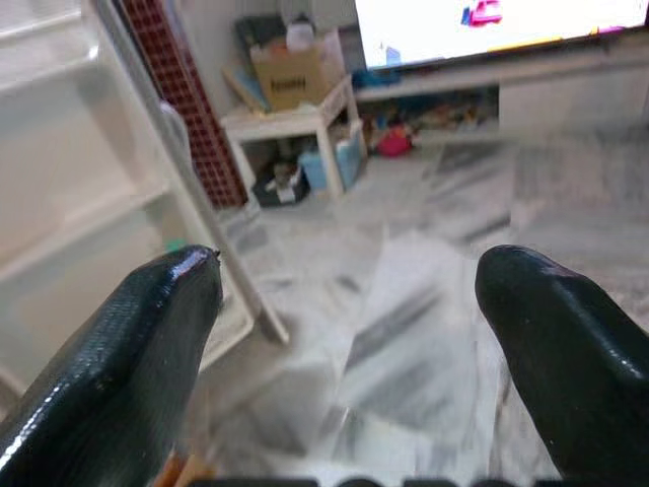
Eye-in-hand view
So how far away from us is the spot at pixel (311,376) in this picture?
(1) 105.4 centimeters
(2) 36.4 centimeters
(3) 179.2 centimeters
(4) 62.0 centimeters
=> 1
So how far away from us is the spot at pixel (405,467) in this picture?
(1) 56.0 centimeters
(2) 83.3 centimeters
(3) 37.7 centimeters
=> 2
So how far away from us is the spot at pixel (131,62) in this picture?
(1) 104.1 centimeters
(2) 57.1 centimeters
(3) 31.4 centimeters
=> 2
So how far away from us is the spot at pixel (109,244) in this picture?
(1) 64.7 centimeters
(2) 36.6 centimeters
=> 1
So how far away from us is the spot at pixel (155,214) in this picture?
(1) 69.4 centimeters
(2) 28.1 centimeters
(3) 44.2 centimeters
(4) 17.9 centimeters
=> 1
